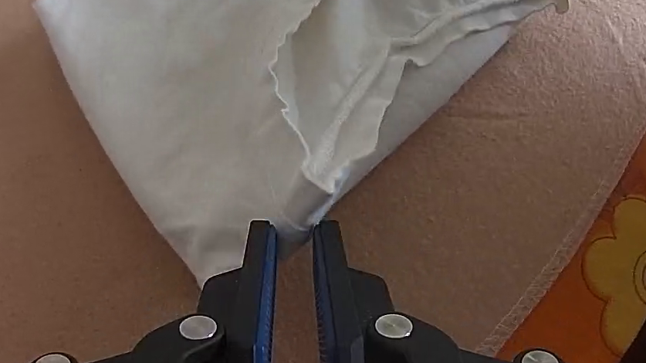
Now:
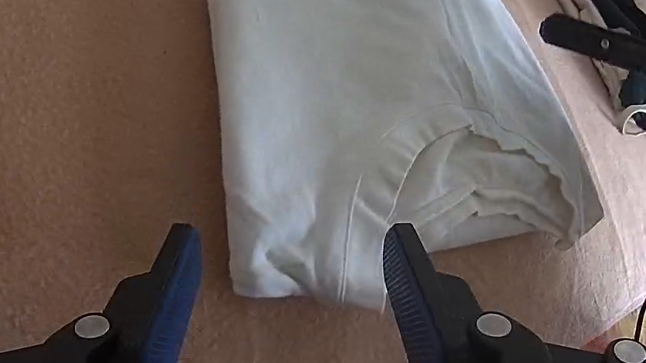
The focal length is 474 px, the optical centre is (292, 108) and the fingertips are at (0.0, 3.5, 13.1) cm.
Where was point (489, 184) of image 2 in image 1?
[413, 29]
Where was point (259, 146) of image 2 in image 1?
[153, 174]
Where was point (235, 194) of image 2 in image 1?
[164, 229]
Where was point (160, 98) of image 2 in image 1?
[92, 208]
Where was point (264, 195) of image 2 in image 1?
[178, 206]
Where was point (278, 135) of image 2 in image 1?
[164, 151]
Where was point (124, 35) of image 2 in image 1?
[44, 183]
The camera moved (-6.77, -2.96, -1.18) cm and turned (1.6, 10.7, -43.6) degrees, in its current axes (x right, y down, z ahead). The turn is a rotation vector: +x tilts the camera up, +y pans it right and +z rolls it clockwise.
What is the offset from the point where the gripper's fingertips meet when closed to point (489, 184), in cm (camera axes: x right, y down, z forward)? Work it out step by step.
In image 1: (413, 29)
Lens distortion: noticeable, but triangulation still works here
Corrected for the turn = (413, 29) rotated by (-1.6, -10.7, 43.6) degrees = (345, 114)
Parallax in x = 345 - 489 = -144 px
Pixels from centre = 345 - 292 = 53 px
Depth = (focal length * move right - pixels from centre * move ahead) / parallax = (474 * (-6.77) - 53 * (-1.18)) / (-144) = (-3208.98 - (-62.54)) / (-144) = -3146.44 / (-144) = 21.9 cm
Right of the camera ≈ 9.8 cm
Down from the camera ≈ 3.8 cm
Offset = (right, down, depth) - fingertips = (9.8, 3.8, 21.9) - (0.0, 3.5, 13.1) = (9.8, 0.3, 8.8) cm
Between the fingers? no
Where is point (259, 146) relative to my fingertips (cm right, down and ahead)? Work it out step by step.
In image 1: (153, 174)
Lens distortion: small
Corrected for the turn = (153, 174) rotated by (-1.6, -10.7, 43.6) degrees = (45, 35)
Parallax in x = 45 - 259 = -214 px
Pixels from centre = 45 - 292 = -247 px
Depth = (focal length * move right - pixels from centre * move ahead) / parallax = (474 * (-6.77) - (-247) * (-1.18)) / (-214) = (-3208.98 - 291.46) / (-214) = -3500.44 / (-214) = 16.4 cm
Right of the camera = (x - centre x) * depth / focal length = (259 - 292) * 16.4 / 474 = -1.1 cm
Down from the camera = (y - centre y) * depth / focal length = (146 - 108) * 16.4 / 474 = 1.3 cm
Offset = (right, down, depth) - fingertips = (-1.1, 1.3, 16.4) - (0.0, 3.5, 13.1) = (-1.1, -2.2, 3.3) cm
Between the fingers? no
